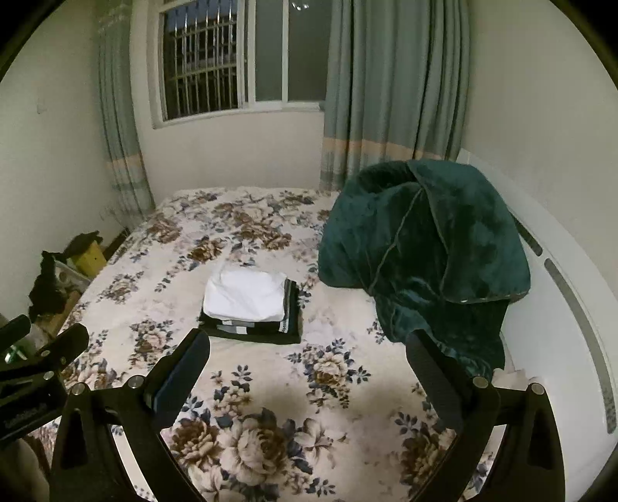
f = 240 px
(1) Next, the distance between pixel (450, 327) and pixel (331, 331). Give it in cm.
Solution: 34.2
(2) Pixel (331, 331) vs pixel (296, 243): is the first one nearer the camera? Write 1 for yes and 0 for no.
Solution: 1
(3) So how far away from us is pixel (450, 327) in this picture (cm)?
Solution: 58.2
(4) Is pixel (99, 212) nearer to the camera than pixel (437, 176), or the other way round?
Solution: pixel (437, 176)
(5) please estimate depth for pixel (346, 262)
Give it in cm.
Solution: 75.1
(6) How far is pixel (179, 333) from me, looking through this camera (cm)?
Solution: 60.6
